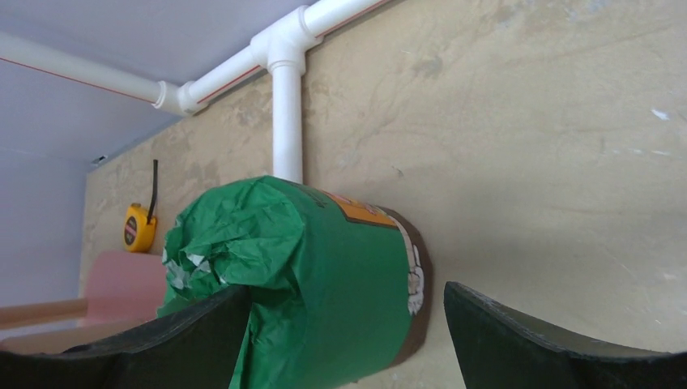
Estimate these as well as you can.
What are the components, in inches, of the vector that starts at the fingertips and ends at the green roll? Use camera axes x right, y up, z forward. Answer: [-1.2, 0.8, 0.1]
Along the camera axes (x right, y up, z forward), how far is the yellow tape measure from the camera in each direction? Give signed values in inches. Answer: [-11.0, -1.1, 18.2]
